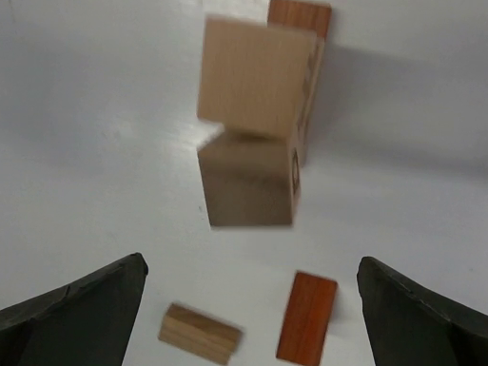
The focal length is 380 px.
Not the length, the width: how wide is the tan wooden block @ (257, 67) (millimeters)? Format: JSON -> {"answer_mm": 31}
How wide must the gripper open to fit around the reddish-brown block @ (311, 298) (millimeters)? Format: JSON -> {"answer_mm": 28}
From end to end, how long is the reddish-brown block @ (311, 298) (millimeters)? Format: JSON -> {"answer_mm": 58}
